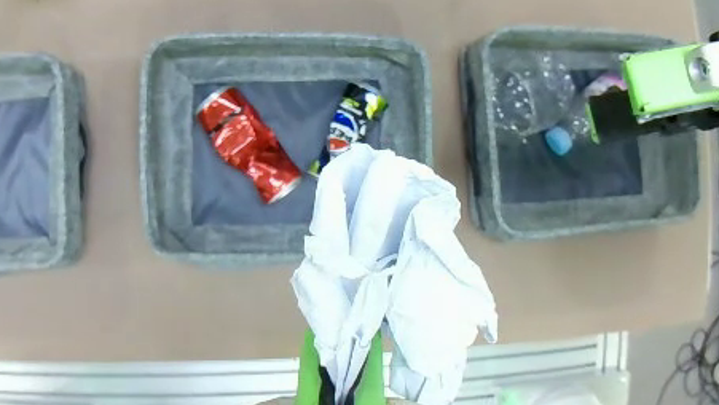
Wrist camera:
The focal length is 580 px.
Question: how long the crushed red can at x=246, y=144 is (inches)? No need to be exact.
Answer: Maybe 5 inches.

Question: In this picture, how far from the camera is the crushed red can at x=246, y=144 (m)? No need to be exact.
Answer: Roughly 0.59 metres.

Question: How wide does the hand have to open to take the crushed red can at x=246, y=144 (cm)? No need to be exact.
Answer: 5 centimetres, roughly.

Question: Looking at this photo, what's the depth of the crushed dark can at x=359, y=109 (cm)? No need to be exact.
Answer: It's roughly 59 centimetres from the lens.

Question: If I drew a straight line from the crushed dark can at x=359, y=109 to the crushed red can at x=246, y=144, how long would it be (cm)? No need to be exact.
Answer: They're about 12 centimetres apart.

